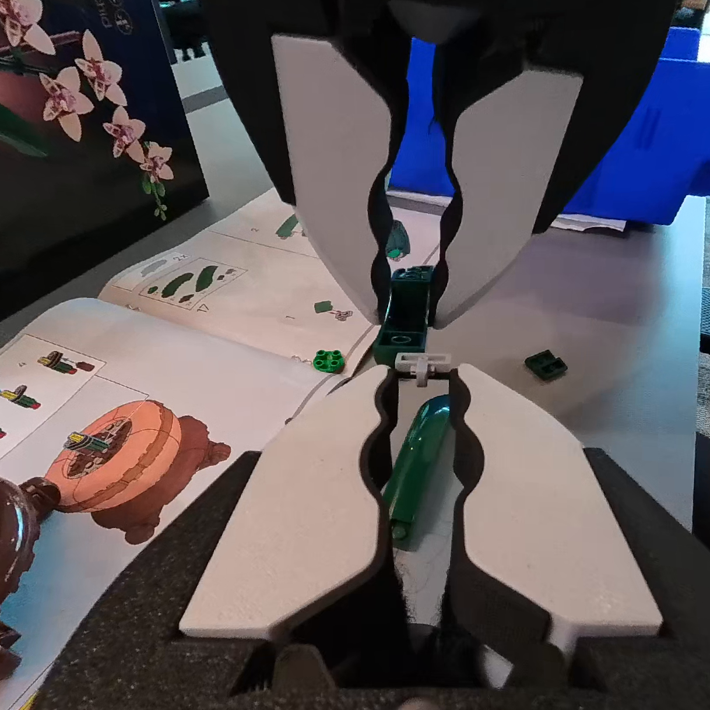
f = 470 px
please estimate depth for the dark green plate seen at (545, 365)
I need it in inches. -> 9.4 in
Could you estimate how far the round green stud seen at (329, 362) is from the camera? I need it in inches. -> 10.0 in
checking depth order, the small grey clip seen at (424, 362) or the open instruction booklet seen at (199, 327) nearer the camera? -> The small grey clip
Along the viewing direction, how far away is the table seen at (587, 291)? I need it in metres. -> 0.294 m
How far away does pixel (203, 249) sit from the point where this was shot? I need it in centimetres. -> 35.9 cm
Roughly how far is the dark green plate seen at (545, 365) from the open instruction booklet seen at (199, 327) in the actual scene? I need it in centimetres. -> 19.6 cm
